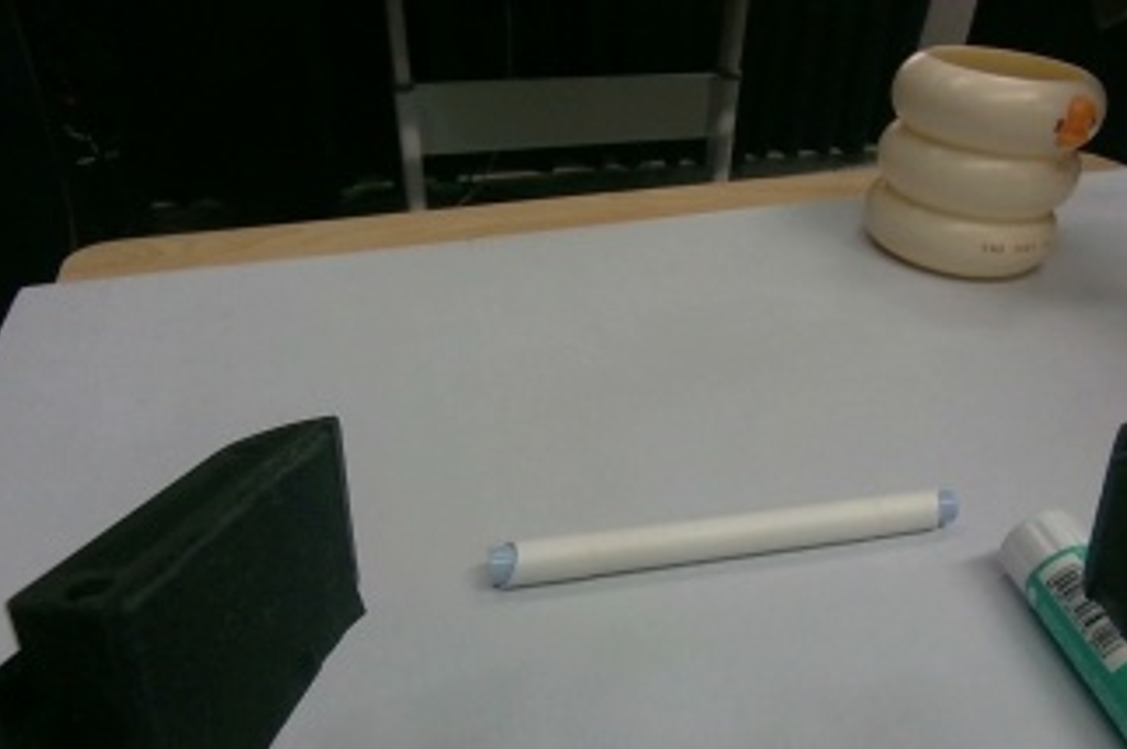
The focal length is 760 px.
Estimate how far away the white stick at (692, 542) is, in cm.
23.9
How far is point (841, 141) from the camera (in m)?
2.399
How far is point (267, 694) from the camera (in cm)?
7.2
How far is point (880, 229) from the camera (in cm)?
42.2
